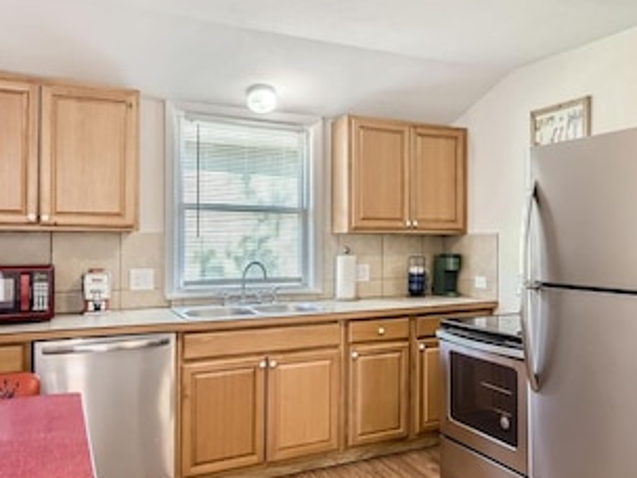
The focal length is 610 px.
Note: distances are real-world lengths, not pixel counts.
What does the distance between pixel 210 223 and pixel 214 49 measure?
108cm

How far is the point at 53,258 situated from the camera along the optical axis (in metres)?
3.69

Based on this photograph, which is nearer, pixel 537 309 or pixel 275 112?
pixel 537 309

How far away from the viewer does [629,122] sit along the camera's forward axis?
2.95m

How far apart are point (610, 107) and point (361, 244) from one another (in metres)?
1.95

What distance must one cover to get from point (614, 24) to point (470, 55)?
35.5 inches

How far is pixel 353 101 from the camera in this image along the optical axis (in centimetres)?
409

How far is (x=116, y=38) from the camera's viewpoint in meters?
3.37

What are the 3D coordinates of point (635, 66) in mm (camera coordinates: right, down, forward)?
(1617, -884, 2908)

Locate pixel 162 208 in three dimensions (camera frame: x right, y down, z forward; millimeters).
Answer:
(-902, -182, 3939)

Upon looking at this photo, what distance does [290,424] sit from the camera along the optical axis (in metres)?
3.54

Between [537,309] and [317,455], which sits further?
[317,455]

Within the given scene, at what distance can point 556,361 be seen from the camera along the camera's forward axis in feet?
7.54

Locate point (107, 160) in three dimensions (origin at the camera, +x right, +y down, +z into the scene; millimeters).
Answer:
(-1093, -421, 3567)

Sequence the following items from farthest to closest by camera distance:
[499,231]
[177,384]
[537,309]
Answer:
[499,231] > [177,384] > [537,309]

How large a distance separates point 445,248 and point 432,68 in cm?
138

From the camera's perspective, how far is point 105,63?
3525 millimetres

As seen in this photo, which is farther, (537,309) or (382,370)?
(382,370)

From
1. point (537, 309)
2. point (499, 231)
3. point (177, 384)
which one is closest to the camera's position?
point (537, 309)

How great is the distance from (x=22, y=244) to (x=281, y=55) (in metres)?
1.74

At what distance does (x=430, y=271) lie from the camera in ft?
15.0

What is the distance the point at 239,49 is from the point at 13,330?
1.81 m

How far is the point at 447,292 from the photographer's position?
14.5ft
